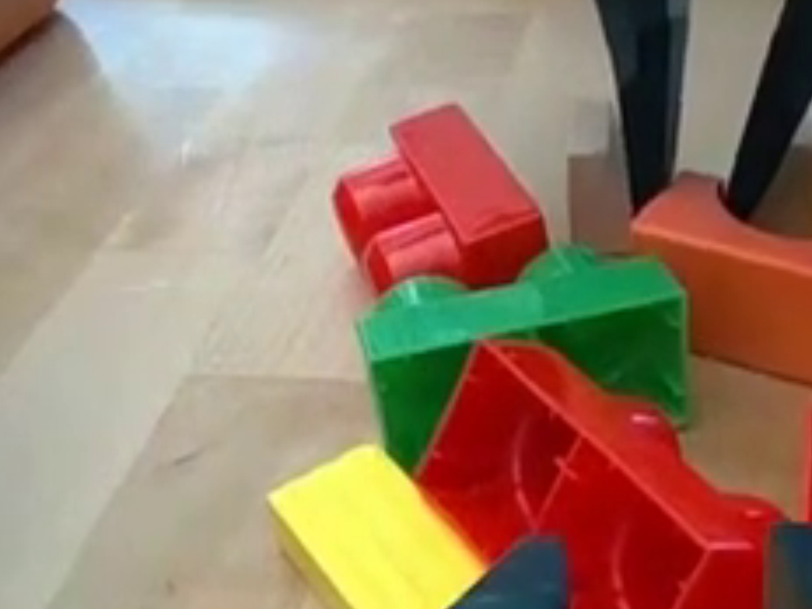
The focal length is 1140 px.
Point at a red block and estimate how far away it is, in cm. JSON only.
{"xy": [442, 218], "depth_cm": 25.1}
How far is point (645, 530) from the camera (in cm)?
17.4
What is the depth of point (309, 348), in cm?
26.7
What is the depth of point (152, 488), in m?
0.23
